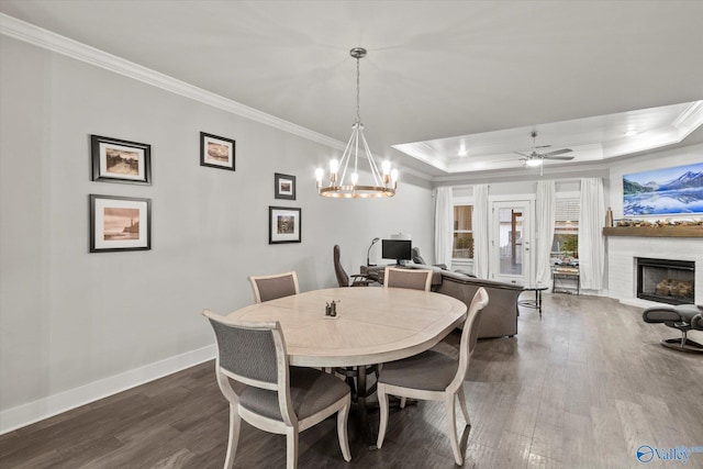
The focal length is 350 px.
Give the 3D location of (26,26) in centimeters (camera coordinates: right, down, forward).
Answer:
(-211, -135, 224)

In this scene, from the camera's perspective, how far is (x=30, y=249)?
231cm

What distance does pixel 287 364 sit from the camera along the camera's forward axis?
5.04ft

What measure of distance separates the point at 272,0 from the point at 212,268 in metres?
2.42

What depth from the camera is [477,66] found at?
2812mm

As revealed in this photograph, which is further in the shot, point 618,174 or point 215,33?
point 618,174

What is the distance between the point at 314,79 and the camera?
3.06 meters

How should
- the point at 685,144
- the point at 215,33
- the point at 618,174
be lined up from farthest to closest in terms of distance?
the point at 618,174
the point at 685,144
the point at 215,33

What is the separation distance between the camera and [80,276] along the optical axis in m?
2.55

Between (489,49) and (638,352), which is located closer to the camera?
(489,49)

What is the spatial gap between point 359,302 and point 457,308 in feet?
2.37

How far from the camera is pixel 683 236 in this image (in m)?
5.28

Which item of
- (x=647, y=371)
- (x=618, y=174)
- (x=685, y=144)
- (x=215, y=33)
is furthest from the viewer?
(x=618, y=174)

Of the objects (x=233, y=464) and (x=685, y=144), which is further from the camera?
(x=685, y=144)

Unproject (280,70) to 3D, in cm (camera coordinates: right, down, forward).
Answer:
(-59, -137, 289)

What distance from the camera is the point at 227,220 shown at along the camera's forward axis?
141 inches

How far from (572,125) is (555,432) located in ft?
14.4

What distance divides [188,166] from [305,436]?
2513mm

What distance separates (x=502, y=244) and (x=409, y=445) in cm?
672

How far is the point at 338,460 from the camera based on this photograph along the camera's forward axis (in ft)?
6.35

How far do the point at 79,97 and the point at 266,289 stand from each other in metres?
1.98

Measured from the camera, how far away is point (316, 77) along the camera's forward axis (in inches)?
119

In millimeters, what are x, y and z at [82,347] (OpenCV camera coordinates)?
(-1990, 838, 2557)
